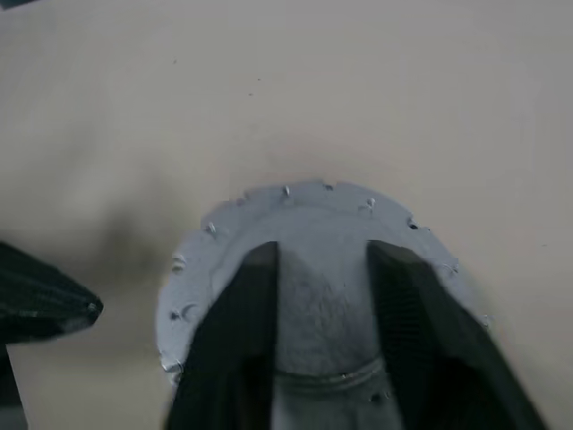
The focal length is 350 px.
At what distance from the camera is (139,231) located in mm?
180

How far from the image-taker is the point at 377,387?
3.26 inches

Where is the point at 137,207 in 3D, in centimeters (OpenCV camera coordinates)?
(-7.8, -0.4, 19.0)

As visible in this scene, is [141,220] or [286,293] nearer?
[286,293]

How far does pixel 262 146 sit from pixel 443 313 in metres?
0.16

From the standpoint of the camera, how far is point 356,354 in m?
0.09

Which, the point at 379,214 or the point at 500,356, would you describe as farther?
the point at 379,214

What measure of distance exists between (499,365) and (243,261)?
0.188ft

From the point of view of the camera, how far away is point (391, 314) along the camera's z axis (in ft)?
0.26

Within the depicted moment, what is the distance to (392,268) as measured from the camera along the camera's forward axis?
0.264 feet

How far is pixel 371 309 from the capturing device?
0.09m

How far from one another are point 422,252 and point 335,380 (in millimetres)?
44

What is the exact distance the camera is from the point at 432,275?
0.08 metres

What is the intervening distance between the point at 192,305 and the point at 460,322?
0.222ft

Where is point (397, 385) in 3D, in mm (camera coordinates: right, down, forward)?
(25, 37, 77)

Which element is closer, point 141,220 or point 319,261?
point 319,261

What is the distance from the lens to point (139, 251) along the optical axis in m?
0.17
